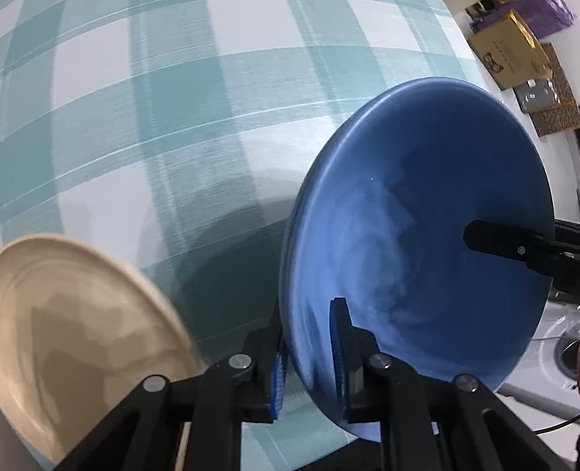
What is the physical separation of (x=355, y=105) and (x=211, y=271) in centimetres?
18.7

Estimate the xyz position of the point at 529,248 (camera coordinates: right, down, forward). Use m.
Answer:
(0.135, 0.008, 0.119)

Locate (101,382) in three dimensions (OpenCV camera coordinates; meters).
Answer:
(-0.150, 0.114, 0.163)

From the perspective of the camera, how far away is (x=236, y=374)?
72 millimetres

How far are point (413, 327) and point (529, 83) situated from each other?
160.3cm

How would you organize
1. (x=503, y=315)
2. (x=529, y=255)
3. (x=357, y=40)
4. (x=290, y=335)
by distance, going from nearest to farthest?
(x=290, y=335), (x=529, y=255), (x=503, y=315), (x=357, y=40)

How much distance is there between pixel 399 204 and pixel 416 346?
93mm

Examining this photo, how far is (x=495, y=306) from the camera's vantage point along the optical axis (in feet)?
0.475

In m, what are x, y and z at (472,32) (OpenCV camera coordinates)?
(0.910, -1.052, 0.939)

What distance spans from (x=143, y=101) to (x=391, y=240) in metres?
0.209

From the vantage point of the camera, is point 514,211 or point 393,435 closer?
point 393,435

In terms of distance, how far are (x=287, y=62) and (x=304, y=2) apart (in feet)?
0.297

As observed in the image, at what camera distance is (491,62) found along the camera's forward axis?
891mm

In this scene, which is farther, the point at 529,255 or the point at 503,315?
the point at 503,315

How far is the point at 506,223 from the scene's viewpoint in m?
0.141

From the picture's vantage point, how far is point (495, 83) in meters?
0.962

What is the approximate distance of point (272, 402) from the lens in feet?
0.222

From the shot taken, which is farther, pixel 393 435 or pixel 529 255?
pixel 529 255

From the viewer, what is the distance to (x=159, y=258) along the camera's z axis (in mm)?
188

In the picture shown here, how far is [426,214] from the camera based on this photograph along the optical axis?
0.165 metres

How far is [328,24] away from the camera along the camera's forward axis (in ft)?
0.740

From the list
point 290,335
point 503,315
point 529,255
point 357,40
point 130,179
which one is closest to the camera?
point 290,335

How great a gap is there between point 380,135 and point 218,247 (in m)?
0.134
